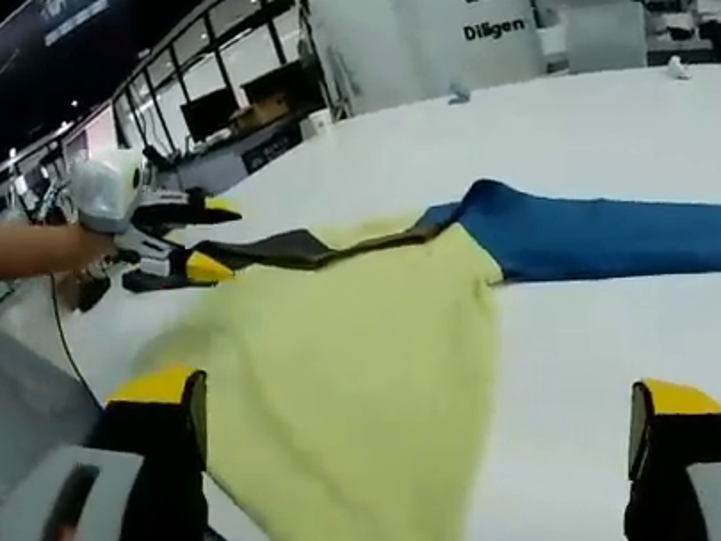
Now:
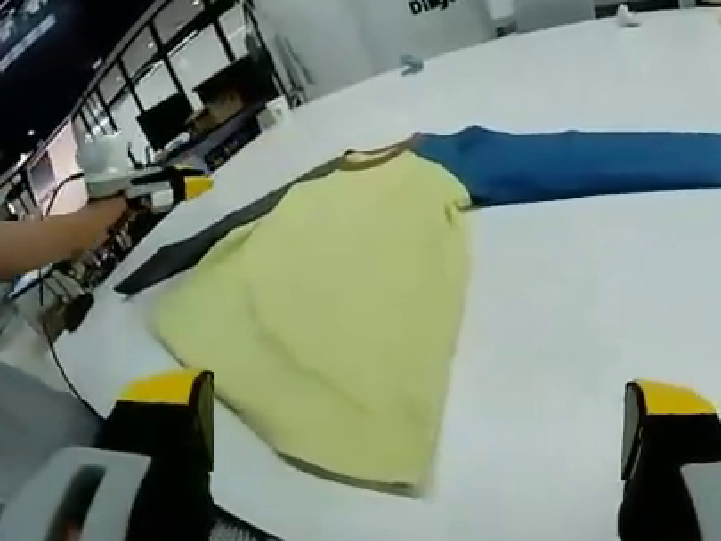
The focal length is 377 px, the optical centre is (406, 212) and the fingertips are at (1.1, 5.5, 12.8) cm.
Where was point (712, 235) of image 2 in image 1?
out of view
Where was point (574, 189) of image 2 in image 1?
[612, 267]
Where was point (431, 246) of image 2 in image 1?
[453, 330]
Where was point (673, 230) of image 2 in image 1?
[699, 320]
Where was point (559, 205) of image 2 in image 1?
[595, 285]
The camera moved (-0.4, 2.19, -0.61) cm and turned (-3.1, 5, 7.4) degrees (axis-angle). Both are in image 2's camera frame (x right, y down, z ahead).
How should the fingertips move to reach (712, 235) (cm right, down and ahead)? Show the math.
Same point in image 1: out of view, so can't triangulate
Depth ~ 19.4 cm
Right of the camera ~ 20.9 cm
Down from the camera ~ 1.6 cm
Offset = (right, down, depth) - fingertips = (20.9, 1.6, 19.4) - (1.1, 5.5, 12.8) = (19.8, -3.9, 6.6) cm
Is that point where the fingertips would close? no
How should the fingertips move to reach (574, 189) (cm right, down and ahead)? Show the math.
Same point in image 1: (612, 267)
Lens distortion: too large to triangulate
Depth ~ 29.5 cm
Right of the camera ~ 14.1 cm
Down from the camera ~ -1.9 cm
Offset = (right, down, depth) - fingertips = (14.1, -1.9, 29.5) - (1.1, 5.5, 12.8) = (13.0, -7.4, 16.7) cm
Is that point where the fingertips would close? no
